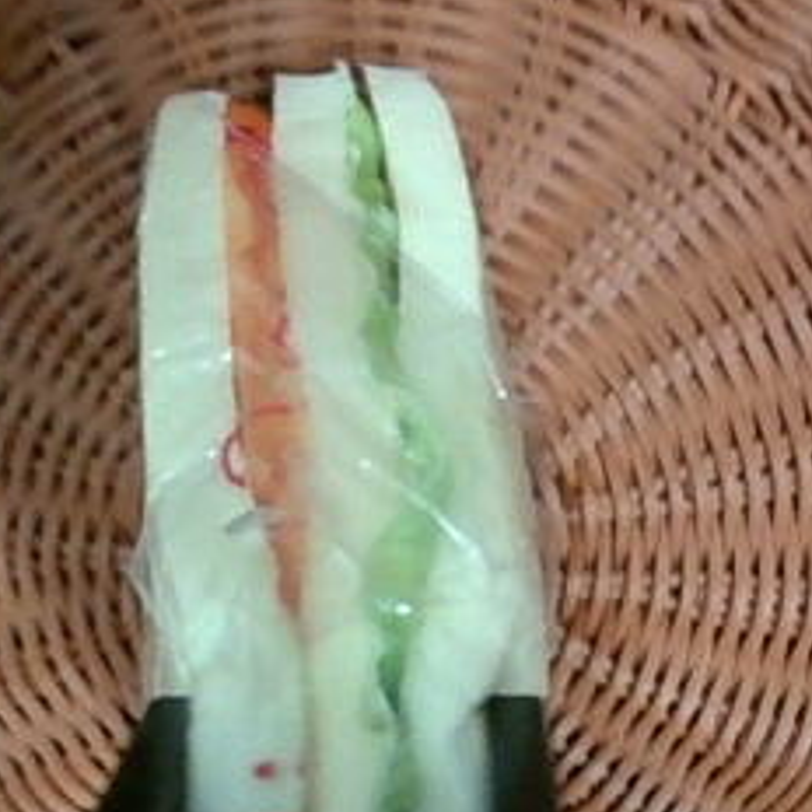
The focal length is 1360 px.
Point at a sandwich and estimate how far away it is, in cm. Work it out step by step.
Position in the image: (337, 572)
Edge pixels: (142, 586), (533, 554)
Span in the image = sqrt((533 - 142)**2 + (586 - 554)**2) = 392 px
Real span ~ 4.5 cm
Distance from the camera = focal length * real span / span in the image = 1360 * 4.5 / 392 = 15.6 cm
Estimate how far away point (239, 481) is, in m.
0.16
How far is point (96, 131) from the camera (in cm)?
24.6
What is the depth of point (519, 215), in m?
0.25
